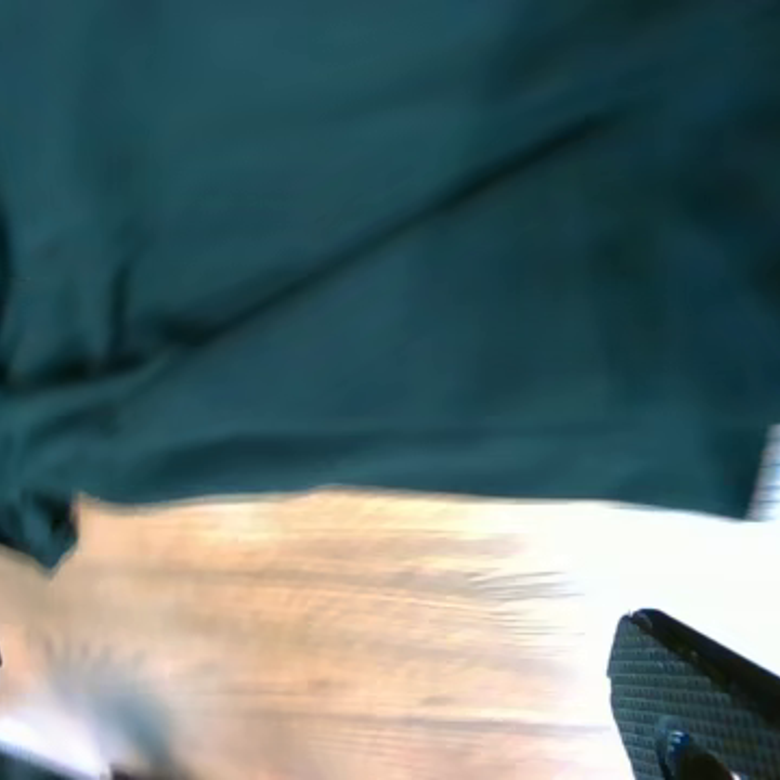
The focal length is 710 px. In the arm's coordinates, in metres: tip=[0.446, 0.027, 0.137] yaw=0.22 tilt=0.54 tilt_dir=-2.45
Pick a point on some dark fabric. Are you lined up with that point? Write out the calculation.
Dark fabric: pixel (488, 248)
Spot straight below the gripper: (549, 233)
Gap right in the image ≈ -0.015 m
Gap up in the image ≈ -0.009 m
Image right, in the arm's axes = (cos(yaw), sin(yaw)) = (cos(0.22), sin(0.22)) = (0.976, 0.218)
Image up, in the arm's axes = (-sin(yaw), cos(yaw)) = (-0.218, 0.976)
Move = gap right × image right + gap up × image up = -0.015 × (0.976, 0.218) + (-0.009) × (-0.218, 0.976) = (-0.013, -0.012) m
Goal = tip + move = (0.446, 0.027) + (-0.013, -0.012) = (0.433, 0.015) m
Length of the move = √((-0.013)² + (-0.012)²) = 0.018 m
Lined up (within 0.02 m)? 0.018 < 0.02, so yes
